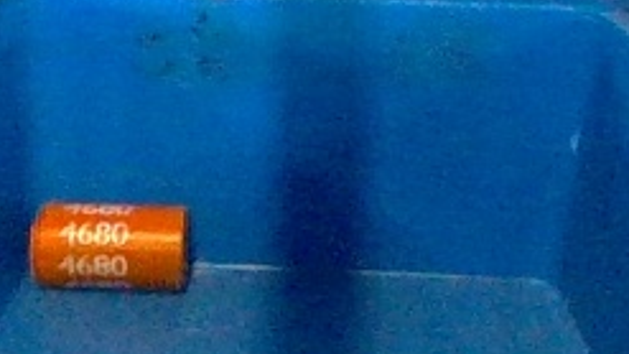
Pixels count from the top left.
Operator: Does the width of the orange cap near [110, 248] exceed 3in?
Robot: no
